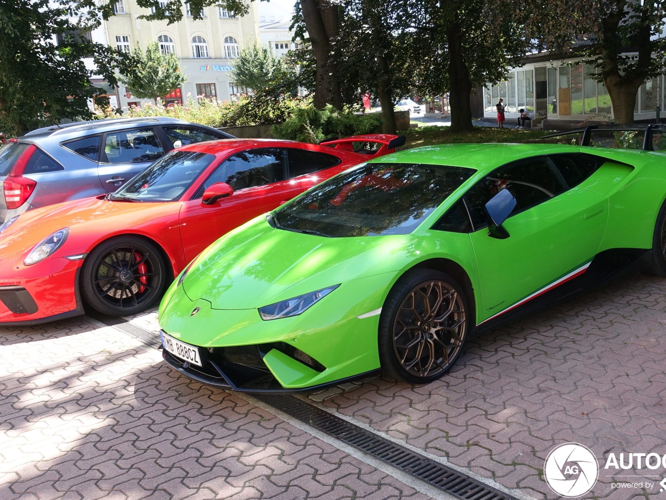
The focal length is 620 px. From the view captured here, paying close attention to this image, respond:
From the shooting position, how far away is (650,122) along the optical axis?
23.7m

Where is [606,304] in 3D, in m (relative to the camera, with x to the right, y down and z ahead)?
(2.27, 0.45, 5.15)

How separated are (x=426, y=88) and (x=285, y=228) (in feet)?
66.2

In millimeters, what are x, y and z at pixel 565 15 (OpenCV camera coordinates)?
(3094, -3118, 8249)

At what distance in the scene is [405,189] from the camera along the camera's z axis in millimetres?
4522

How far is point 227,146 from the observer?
21.6ft

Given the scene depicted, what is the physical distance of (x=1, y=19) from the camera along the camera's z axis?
40.1 ft

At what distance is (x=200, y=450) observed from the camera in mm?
3481

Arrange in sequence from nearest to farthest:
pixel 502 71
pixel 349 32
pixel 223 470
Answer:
pixel 223 470, pixel 349 32, pixel 502 71

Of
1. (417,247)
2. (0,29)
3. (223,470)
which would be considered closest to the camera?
(223,470)

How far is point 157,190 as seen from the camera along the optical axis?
6338 mm

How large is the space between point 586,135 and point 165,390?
4.64 metres

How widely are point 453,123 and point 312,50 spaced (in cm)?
588

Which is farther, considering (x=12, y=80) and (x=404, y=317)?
(x=12, y=80)

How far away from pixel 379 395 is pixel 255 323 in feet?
3.18

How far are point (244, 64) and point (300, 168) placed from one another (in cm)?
5308

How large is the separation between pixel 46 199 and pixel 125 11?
199 feet

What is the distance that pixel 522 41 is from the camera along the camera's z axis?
10428mm

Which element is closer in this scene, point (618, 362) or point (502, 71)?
point (618, 362)

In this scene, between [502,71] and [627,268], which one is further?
[502,71]

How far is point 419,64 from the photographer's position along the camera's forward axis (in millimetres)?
22119

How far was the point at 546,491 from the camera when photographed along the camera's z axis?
2877mm

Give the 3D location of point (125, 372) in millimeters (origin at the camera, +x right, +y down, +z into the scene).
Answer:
(-1538, 903, 4650)
